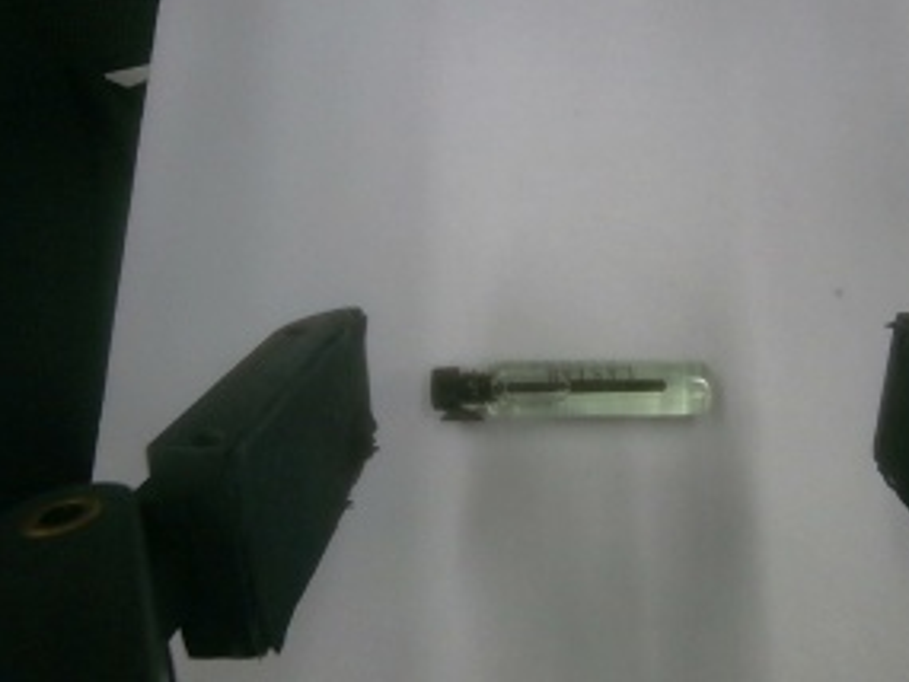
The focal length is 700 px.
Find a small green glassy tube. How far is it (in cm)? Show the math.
Pixel: (521, 387)
Edges: (431, 391), (709, 387)
Apparent span = √((709 - 431)² + (391 - 387)²) = 278 px
Physical span ≈ 5.3 cm
Depth = focal length · physical span / apparent span = 700 · 5.3 / 278 = 13.3 cm
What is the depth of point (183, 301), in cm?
13.5
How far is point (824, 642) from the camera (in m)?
0.13
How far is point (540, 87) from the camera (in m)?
0.15
